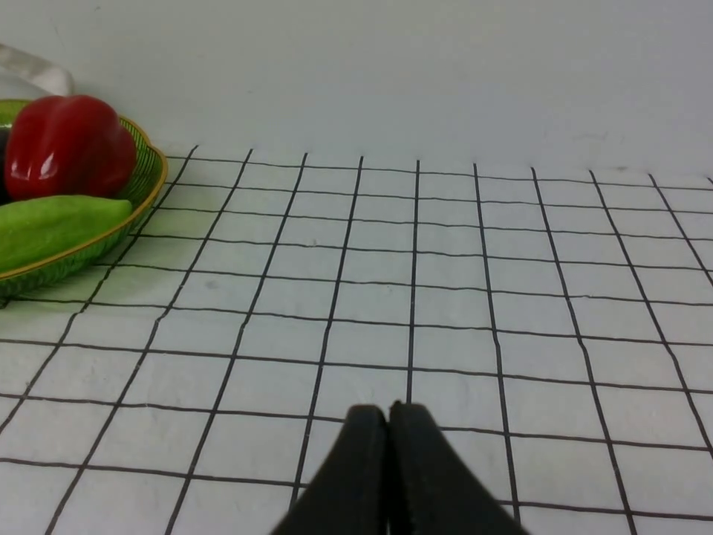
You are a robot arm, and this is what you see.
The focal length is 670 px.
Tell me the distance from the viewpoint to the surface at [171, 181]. 0.579 m.
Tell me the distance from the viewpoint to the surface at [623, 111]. 0.583 m.
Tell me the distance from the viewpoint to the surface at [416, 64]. 0.568 m.
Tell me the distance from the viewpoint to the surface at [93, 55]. 0.586 m.
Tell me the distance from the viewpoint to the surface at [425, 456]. 0.094 m.
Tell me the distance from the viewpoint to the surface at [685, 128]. 0.587 m.
